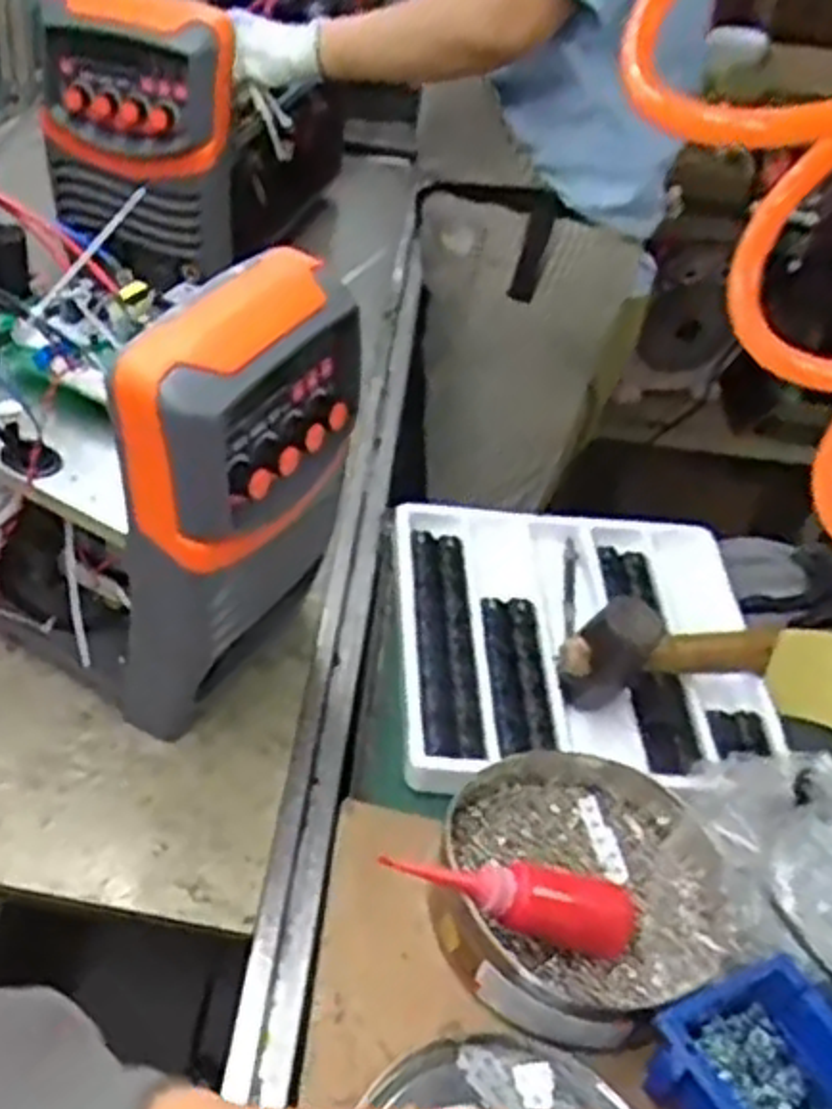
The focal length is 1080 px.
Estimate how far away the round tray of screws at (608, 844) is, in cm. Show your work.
Edge pixels: (449, 951), (745, 951)
Physical span ≈ 20.0 cm
Span in the image = 745 - 449 = 296 px
Distance = focal length × physical span / span in the image = 1080 × 20.0 / 296 = 73.0 cm
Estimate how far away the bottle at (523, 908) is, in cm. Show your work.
Edge pixels: (378, 859), (637, 930)
Physical span ≈ 17.2 cm
Span in the image = √((637 - 378)² + (930 - 859)²) = 269 px
Distance = focal length × physical span / span in the image = 1080 × 17.2 / 269 = 69.1 cm
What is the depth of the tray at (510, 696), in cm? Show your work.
Edge pixels: (401, 701), (772, 701)
Physical span ≈ 31.4 cm
Span in the image = 772 - 401 = 371 px
Distance = focal length × physical span / span in the image = 1080 × 31.4 / 371 = 91.4 cm
